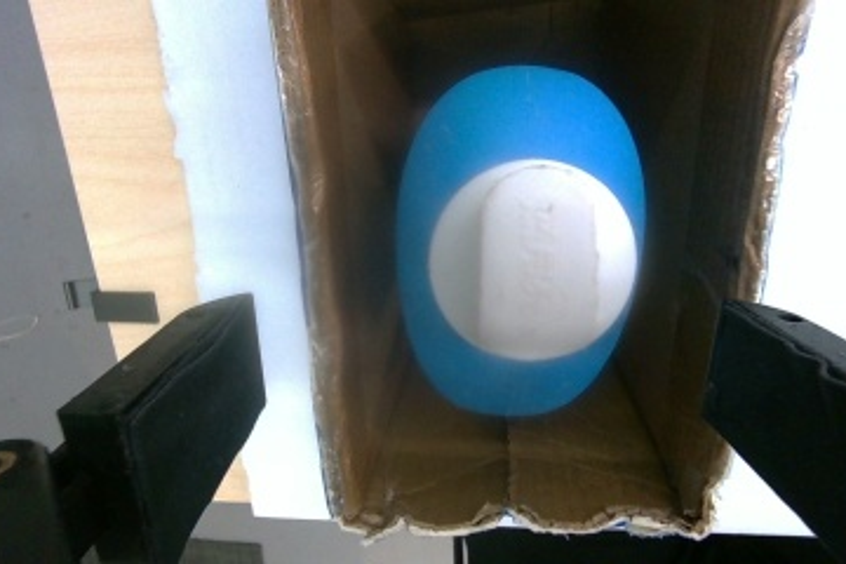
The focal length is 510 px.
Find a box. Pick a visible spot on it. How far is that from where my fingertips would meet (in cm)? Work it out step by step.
Where the fingertips would meet: pixel (473, 316), depth ≈ 11.4 cm
Box: pixel (593, 466), depth ≈ 14.6 cm
Ahead = object depth - fingertip depth = 14.6 - 11.4 = 3.2 cm
Right of the fingertips ≈ 3.7 cm
Down from the fingertips ≈ 4.5 cm
Distance = √(ahead² + right² + down²) = √(3.2² + 3.7² + 4.5²) = 6.6 cm
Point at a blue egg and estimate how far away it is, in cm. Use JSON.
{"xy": [522, 217], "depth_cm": 7.4}
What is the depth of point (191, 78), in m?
0.276
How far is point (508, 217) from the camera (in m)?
0.075
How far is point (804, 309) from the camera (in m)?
0.266
